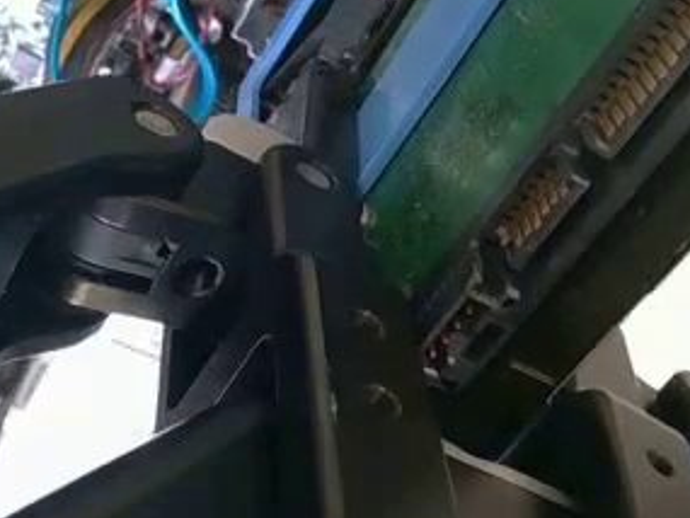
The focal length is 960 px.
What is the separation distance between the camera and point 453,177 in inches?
4.59

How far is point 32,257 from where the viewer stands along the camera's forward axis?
0.101m

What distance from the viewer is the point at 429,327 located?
0.364 ft

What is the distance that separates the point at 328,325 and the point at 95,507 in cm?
2.7

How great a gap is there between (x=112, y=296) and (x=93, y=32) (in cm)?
24.7

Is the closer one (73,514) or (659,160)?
(73,514)

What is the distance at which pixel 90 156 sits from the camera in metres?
0.097

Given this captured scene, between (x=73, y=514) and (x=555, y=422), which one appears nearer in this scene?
(x=73, y=514)

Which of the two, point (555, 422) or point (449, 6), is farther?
point (449, 6)

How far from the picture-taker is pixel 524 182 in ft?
0.342

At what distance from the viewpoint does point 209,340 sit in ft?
0.366

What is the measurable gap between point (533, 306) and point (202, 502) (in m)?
0.046

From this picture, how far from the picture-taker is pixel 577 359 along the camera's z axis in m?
0.108

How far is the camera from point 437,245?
11.4 cm

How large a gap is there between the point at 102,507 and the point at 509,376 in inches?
2.13

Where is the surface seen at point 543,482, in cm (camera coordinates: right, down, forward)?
(2.2, 2.5, 10.7)

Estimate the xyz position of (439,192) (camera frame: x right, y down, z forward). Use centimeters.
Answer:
(1.2, -0.8, 11.8)

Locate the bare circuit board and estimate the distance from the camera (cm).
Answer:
[555,71], 10.5 cm
